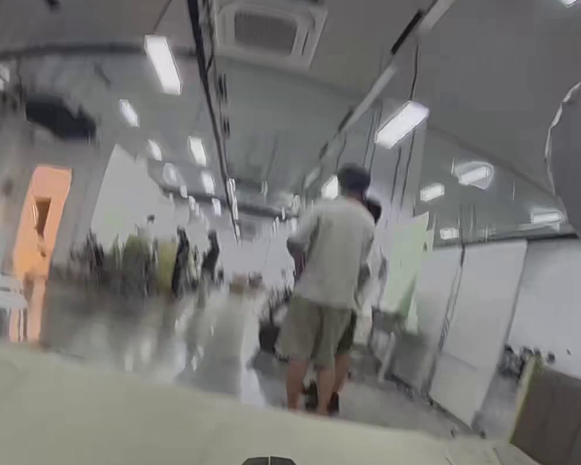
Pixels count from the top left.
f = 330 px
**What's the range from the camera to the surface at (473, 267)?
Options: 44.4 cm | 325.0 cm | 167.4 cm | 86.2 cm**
325.0 cm

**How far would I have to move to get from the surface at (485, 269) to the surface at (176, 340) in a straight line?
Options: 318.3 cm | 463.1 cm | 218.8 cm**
318.3 cm

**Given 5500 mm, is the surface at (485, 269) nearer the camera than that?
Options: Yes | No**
Yes

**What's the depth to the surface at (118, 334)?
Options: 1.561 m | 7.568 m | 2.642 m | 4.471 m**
2.642 m

